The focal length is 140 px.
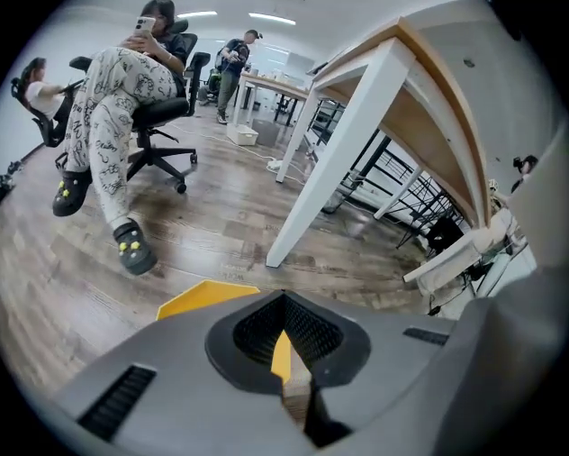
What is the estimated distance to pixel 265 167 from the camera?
110.6 centimetres

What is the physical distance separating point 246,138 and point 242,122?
50.95 inches

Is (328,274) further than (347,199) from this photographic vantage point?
No

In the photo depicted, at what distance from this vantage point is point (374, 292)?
679 millimetres

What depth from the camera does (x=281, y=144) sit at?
5.506 feet

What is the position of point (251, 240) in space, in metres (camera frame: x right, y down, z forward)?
(-0.153, 0.057, 0.619)

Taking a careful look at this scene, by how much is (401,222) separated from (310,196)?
195.5 cm

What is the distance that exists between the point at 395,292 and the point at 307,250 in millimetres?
723

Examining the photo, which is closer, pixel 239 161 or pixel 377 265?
pixel 377 265

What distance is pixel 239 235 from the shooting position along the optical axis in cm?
61.0

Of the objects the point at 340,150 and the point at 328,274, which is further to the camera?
the point at 328,274

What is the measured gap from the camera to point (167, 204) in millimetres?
551

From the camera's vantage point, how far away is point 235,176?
879 millimetres

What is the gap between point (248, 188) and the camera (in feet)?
2.754

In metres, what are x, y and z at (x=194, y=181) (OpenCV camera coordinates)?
(-0.548, -0.282, 0.714)

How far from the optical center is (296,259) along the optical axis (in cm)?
64.8

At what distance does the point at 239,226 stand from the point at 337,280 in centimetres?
56.0
